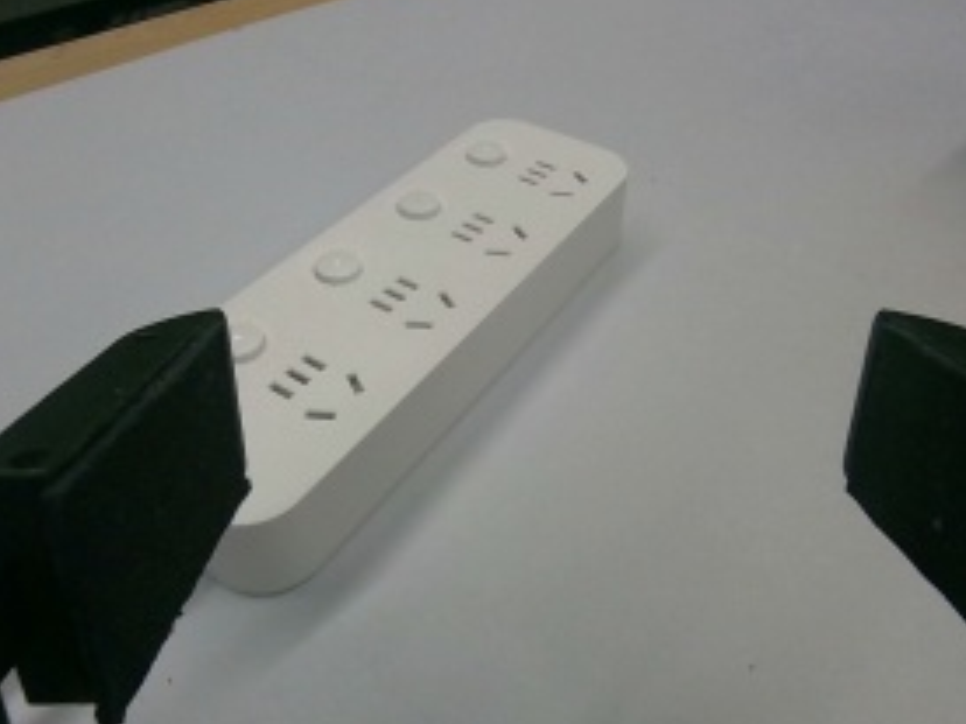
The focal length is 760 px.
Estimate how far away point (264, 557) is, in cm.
18.2
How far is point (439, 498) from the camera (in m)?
0.214
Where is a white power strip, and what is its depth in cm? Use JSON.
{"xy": [383, 323], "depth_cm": 21.9}
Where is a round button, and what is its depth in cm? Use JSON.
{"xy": [337, 271], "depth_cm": 23.2}
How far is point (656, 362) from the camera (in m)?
0.255
